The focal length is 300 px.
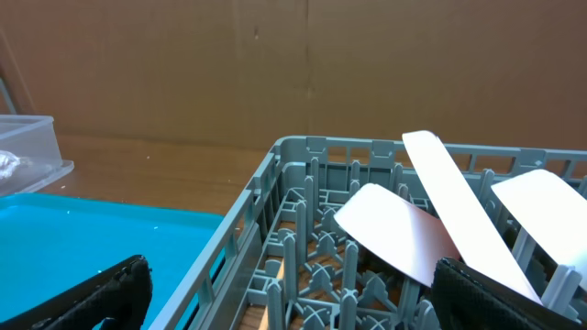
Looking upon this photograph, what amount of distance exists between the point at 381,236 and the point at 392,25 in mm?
415

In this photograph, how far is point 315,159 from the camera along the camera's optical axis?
44.7cm

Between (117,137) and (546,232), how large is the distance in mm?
855

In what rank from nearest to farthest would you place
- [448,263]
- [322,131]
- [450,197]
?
[448,263]
[450,197]
[322,131]

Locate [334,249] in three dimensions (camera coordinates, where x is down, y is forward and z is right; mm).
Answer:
(100, 347, 51)

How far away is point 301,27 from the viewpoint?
1.793 ft

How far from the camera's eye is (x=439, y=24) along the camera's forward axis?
49.0cm

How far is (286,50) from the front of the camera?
1.872 feet

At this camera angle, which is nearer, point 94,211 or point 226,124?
point 94,211

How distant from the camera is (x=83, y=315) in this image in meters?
0.065

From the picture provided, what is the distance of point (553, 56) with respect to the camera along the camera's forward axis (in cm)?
47.0

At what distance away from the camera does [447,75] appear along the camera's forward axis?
0.519m

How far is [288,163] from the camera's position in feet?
1.487

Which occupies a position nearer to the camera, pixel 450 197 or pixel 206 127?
pixel 450 197

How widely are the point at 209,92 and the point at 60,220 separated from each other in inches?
14.17

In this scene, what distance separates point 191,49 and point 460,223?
60.7cm

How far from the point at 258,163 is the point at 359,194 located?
0.357 meters

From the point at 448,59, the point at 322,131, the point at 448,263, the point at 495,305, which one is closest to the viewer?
the point at 495,305

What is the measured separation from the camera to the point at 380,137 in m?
0.594

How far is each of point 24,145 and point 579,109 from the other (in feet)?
3.122

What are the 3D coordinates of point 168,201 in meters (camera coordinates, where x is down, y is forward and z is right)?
(0.061, 0.484, -0.200)

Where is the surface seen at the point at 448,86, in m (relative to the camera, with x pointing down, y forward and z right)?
(-0.137, 0.525, 0.281)
